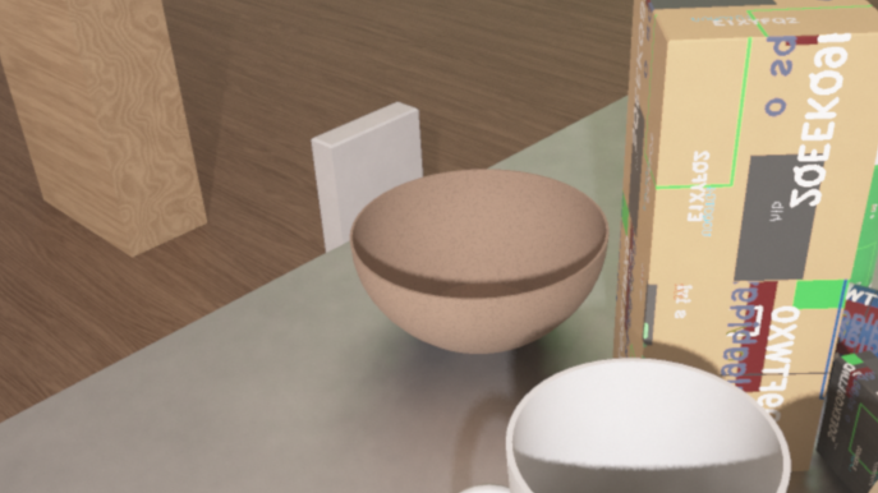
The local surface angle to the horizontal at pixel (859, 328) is 57 deg.
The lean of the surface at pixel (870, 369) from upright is 90 deg.
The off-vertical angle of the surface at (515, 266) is 48 deg.
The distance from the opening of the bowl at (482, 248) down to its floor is 2.5 in.
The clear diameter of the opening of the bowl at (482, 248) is 5.9 in.
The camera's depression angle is 31 deg.
